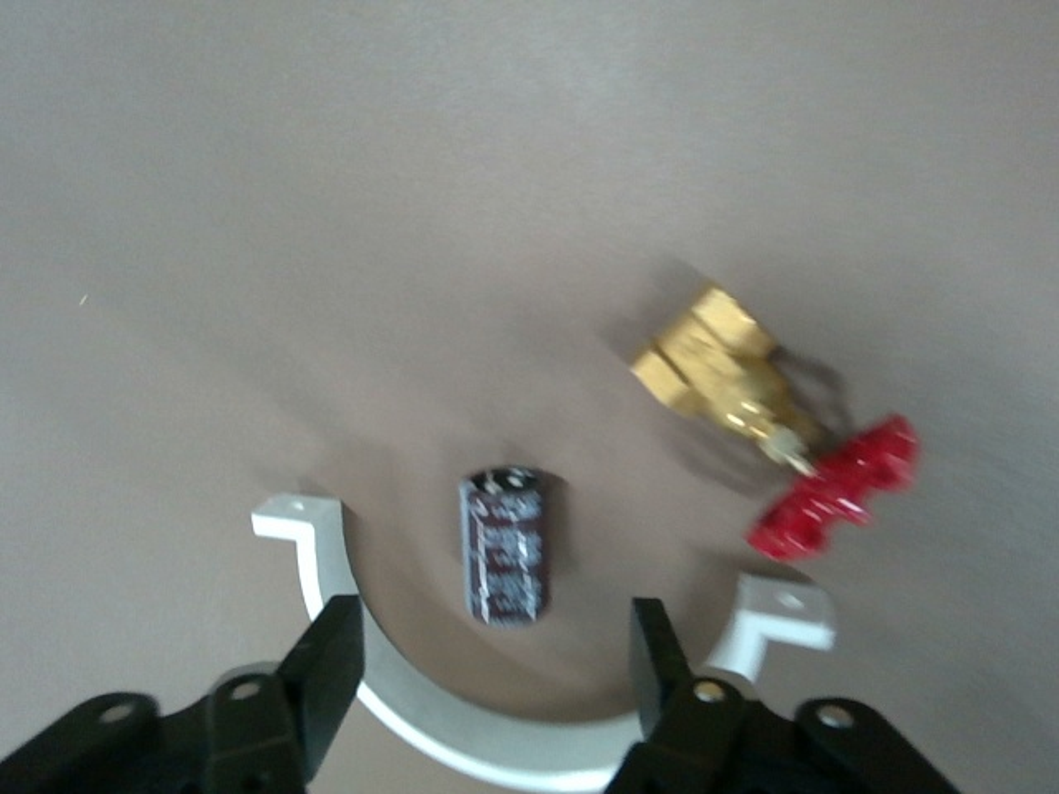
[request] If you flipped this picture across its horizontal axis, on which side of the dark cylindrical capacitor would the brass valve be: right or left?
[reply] Right
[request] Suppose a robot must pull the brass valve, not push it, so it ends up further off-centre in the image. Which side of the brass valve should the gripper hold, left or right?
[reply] Right
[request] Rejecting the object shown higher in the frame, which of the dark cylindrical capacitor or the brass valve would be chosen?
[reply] The dark cylindrical capacitor
